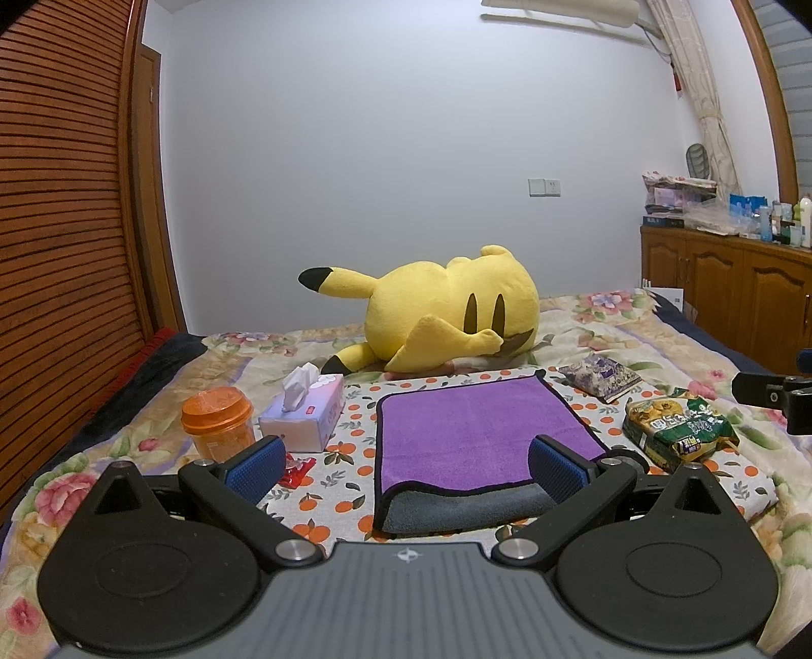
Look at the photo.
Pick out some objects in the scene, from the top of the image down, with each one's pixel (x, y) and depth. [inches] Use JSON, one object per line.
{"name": "white wall switch", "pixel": [537, 186], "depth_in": 66.8}
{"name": "white wall switch", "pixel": [552, 187], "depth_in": 66.8}
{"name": "tissue box", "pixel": [669, 197], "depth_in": 58.3}
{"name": "yellow plush toy", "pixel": [423, 316], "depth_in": 27.4}
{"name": "plastic jar with orange lid", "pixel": [218, 421], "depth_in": 13.5}
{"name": "green snack bag", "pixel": [680, 427], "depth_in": 15.0}
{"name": "tissue box", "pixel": [308, 428], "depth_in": 19.3}
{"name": "purple towel", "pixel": [466, 441], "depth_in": 19.5}
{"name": "red candy wrapper", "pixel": [296, 469], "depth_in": 17.8}

